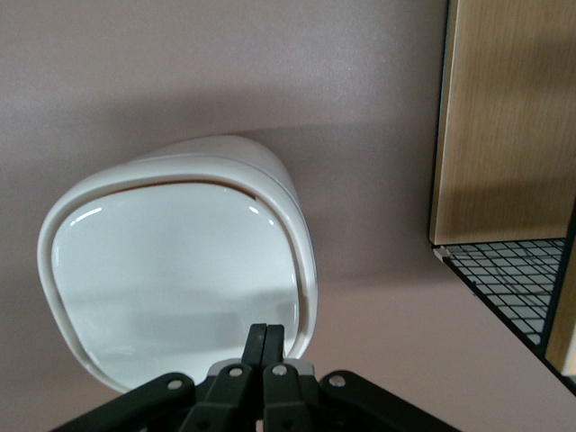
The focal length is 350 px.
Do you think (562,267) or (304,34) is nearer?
(562,267)

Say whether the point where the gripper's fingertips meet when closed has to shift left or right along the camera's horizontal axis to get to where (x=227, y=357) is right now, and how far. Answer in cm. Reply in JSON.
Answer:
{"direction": "left", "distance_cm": 2.4}

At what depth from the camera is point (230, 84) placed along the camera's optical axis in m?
0.265

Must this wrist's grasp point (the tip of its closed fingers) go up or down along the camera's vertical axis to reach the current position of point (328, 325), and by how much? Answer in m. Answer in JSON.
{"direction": "down", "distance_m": 0.055}

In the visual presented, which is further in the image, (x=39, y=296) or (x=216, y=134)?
(x=39, y=296)

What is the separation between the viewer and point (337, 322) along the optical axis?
0.343m

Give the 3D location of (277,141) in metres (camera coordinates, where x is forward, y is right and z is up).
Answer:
(0.281, -0.012, 0.061)

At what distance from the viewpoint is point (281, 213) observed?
158mm

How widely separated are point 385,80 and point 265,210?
0.569 feet

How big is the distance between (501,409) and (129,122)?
0.488 m

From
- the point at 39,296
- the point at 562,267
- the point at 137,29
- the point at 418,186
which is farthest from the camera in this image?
the point at 39,296

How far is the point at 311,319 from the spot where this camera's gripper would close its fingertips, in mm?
34

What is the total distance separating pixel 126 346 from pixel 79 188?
0.270 ft

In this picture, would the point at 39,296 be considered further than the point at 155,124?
Yes

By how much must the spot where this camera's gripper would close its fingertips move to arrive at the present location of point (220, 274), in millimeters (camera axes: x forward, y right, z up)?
(11, -24, 25)

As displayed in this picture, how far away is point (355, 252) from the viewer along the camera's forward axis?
1.042 feet

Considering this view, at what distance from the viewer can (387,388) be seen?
375mm

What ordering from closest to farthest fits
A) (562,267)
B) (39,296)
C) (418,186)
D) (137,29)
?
(562,267) < (137,29) < (418,186) < (39,296)

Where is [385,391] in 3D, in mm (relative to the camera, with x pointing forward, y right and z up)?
(98, 27, -50)

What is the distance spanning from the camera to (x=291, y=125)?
0.909ft

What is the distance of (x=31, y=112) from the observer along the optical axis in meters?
0.267

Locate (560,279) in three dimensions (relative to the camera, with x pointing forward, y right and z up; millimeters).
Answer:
(159, 125, -29)

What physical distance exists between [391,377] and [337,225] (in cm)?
18.9

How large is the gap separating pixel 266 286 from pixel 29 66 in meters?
0.250

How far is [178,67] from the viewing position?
10.21 inches

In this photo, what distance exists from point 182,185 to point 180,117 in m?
0.144

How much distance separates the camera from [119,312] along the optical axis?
169 millimetres
